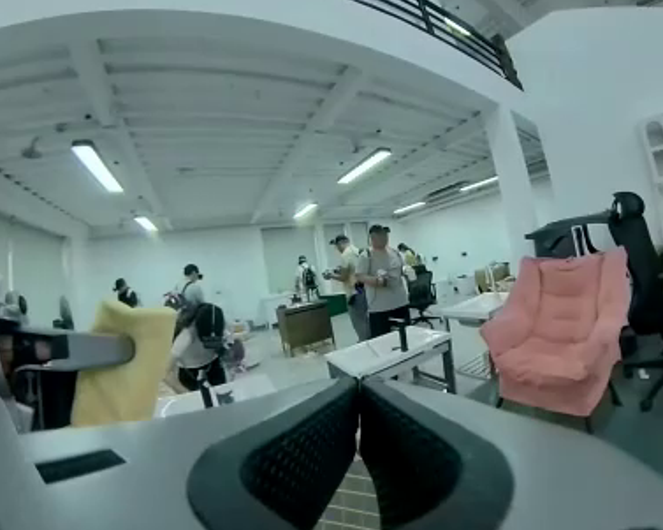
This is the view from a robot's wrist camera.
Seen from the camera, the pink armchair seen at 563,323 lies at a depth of 43.8 inches.
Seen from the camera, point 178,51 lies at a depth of 56.4 inches.
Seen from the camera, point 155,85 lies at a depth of 66.6 inches.
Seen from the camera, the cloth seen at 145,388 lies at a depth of 8.6 inches.
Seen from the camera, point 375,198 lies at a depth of 217.3 inches.
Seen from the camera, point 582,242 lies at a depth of 55.0 inches.
